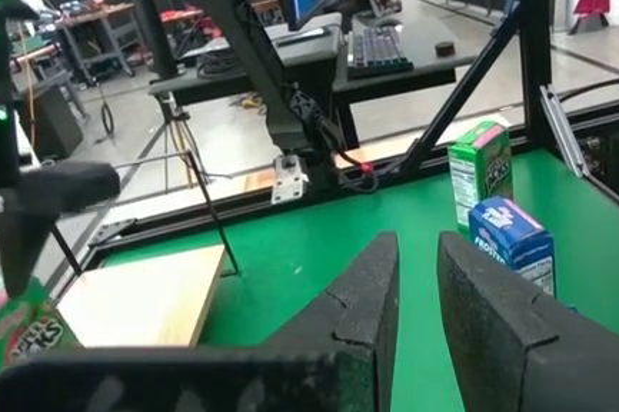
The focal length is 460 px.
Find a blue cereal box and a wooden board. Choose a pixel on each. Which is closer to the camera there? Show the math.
Blue cereal box: at (509, 236), depth ~ 37.3 cm
Wooden board: at (135, 303), depth ~ 52.0 cm
Comparison: 37.3 < 52.0
Closer to the camera: blue cereal box
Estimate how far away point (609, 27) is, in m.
4.345
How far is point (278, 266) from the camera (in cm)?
60.3
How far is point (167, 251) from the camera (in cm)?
68.6
